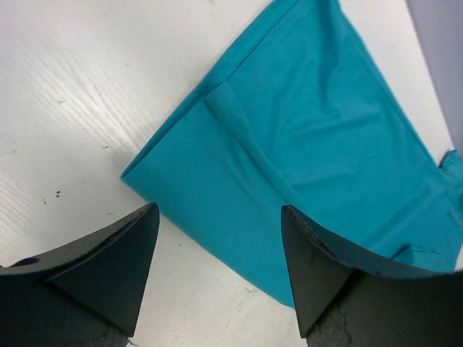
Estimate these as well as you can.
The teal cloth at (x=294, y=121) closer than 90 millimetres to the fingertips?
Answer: no
